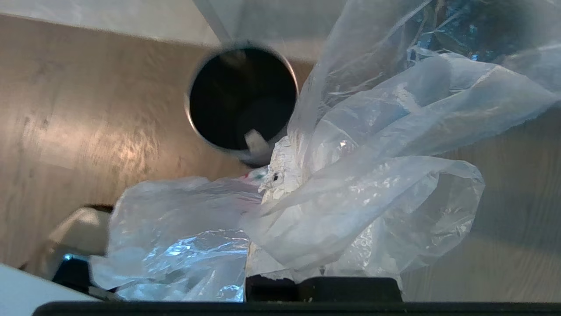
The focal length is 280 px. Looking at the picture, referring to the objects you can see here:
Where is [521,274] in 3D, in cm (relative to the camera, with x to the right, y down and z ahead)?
(57.3, 27.2, 67.3)

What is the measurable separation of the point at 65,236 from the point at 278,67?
0.53m

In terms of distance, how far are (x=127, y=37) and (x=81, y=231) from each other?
2.032 feet

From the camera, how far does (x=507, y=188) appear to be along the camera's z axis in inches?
27.11

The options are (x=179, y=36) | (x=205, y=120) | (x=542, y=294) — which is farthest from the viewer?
(x=179, y=36)

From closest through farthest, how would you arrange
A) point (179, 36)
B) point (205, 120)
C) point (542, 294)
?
point (205, 120) < point (542, 294) < point (179, 36)

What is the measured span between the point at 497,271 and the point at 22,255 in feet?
4.21

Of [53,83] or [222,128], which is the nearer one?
[222,128]

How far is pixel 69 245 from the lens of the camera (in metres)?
0.55

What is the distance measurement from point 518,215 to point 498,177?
0.10 metres

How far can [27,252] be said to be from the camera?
82.3 centimetres

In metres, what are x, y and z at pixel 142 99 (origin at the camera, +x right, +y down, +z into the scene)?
(-0.415, -0.183, 0.840)

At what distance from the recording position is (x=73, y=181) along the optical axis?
2.738 ft

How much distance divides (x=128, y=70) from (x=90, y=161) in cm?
29.6

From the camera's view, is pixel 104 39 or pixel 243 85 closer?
pixel 243 85

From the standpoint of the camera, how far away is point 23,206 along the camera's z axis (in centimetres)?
84.3

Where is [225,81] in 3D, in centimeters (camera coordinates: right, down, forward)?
(-10.9, -15.4, 55.1)

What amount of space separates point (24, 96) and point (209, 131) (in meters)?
0.79

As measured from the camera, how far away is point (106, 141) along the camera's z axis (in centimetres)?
83.8

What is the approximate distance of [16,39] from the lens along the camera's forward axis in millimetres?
925

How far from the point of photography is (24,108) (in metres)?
0.89

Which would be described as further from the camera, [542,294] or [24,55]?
[24,55]

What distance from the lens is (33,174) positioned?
85.3 cm
